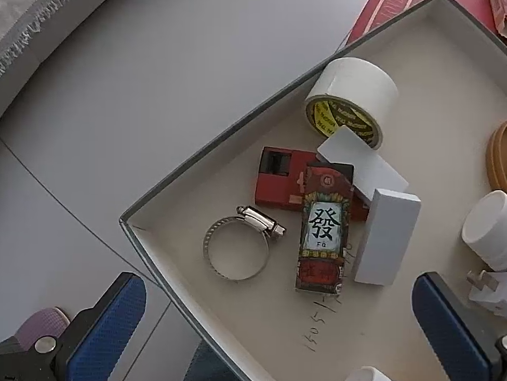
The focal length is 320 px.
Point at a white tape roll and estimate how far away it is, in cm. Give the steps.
Pixel: (351, 93)
Edge pixels: (313, 86), (389, 114)
Size in pixels = √((389 - 313)² + (114 - 86)²) = 81 px
True size ≈ 4.1 cm
Depth = focal length × true size / size in pixels = 320 × 4.1 / 81 = 16.2 cm
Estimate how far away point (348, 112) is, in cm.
17.6
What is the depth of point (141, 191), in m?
0.63
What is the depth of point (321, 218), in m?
0.15
